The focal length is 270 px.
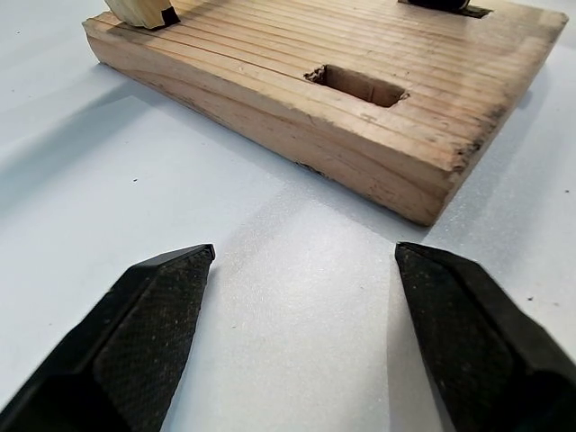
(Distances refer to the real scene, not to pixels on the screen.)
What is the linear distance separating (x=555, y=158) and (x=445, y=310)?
0.112m

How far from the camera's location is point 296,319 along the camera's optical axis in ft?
0.296

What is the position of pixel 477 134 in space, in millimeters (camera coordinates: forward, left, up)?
(91, -61, 33)

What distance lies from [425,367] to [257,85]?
0.123 meters

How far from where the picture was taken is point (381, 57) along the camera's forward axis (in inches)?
4.97

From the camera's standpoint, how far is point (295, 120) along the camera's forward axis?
11.2cm

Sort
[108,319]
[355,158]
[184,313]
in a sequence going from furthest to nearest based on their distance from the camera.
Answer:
[355,158] → [184,313] → [108,319]

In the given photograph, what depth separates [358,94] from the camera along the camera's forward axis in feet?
0.405

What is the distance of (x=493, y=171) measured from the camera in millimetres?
121

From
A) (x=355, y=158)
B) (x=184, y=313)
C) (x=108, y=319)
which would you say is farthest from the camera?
(x=355, y=158)

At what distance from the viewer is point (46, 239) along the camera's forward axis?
117 millimetres

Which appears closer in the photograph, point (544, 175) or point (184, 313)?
point (184, 313)

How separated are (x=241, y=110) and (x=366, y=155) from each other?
0.068 m

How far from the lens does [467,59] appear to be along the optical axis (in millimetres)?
120

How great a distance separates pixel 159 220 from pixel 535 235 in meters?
0.149

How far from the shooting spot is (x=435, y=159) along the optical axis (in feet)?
0.283

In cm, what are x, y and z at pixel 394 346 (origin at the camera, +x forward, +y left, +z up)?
(8.4, -3.1, -3.5)

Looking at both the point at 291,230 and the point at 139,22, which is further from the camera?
the point at 139,22

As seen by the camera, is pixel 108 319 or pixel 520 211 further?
pixel 520 211

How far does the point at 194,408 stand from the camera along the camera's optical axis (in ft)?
0.257

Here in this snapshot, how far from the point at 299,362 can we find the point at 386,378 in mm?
26

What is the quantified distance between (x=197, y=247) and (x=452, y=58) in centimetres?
13.5

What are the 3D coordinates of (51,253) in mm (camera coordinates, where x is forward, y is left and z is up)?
(113, 101, -9)
